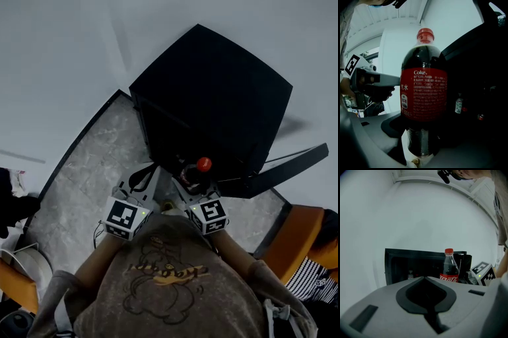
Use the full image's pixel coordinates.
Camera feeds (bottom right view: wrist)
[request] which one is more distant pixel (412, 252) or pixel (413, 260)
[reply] pixel (413, 260)
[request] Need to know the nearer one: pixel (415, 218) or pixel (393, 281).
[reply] pixel (393, 281)
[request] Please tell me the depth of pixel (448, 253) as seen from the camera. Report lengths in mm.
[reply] 154 millimeters
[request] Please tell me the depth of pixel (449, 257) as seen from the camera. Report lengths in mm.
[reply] 151 millimeters
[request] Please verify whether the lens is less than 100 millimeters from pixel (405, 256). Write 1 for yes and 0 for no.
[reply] 0
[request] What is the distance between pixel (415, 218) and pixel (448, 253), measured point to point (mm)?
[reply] 586 millimeters
